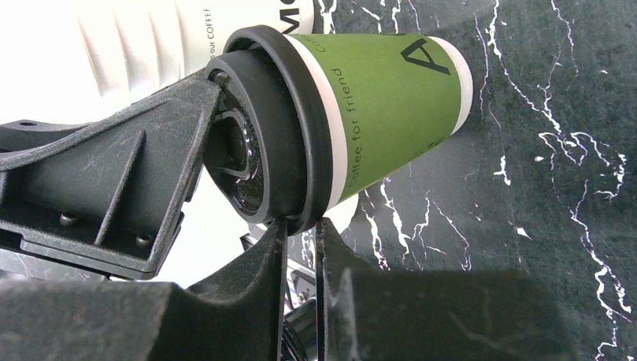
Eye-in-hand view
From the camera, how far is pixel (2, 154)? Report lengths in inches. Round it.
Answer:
5
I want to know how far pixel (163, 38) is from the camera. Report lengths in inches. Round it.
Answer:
8
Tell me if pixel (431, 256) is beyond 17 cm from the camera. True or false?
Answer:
true
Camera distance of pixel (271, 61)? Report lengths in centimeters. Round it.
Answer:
13
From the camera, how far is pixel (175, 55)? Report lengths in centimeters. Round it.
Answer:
21
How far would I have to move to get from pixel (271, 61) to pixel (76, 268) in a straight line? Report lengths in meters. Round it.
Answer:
0.11
